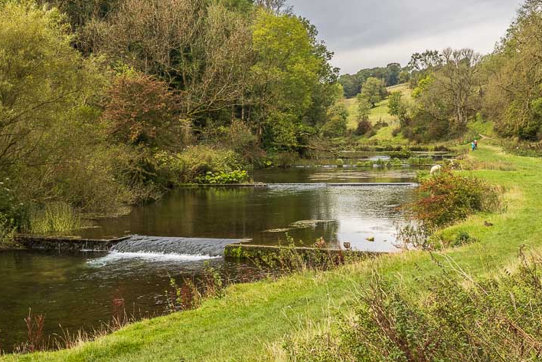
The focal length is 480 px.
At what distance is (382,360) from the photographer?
407 cm

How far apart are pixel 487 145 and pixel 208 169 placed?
36360 millimetres

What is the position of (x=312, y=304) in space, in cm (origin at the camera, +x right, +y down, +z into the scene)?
(74, 216, 854)

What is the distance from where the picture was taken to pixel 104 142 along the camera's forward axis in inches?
983

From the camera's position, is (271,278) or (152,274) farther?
(152,274)

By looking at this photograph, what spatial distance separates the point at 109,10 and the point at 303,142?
83.0ft

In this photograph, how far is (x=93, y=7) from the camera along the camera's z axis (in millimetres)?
42648

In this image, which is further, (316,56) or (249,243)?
(316,56)

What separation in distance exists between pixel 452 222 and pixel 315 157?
40.9 meters

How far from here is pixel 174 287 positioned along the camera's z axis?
12937 millimetres

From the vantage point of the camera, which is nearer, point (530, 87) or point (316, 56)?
point (530, 87)

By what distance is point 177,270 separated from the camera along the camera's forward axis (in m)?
14.6

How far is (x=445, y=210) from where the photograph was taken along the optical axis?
17031mm

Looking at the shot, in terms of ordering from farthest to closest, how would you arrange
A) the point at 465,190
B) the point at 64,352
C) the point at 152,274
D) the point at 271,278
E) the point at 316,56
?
1. the point at 316,56
2. the point at 465,190
3. the point at 152,274
4. the point at 271,278
5. the point at 64,352

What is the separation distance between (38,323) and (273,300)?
4.10 metres

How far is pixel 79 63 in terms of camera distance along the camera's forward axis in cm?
2176

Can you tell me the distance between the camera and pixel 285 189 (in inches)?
1213

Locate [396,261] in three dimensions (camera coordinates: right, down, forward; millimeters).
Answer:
(2937, 1858, 11163)

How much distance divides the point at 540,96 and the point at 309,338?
159 ft

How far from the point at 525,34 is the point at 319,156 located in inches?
1016

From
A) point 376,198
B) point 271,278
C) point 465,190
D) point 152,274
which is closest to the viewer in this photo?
point 271,278

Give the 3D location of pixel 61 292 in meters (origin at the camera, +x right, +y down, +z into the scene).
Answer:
(-5.28, 2.81, 12.83)

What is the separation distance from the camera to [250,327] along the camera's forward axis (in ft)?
26.6
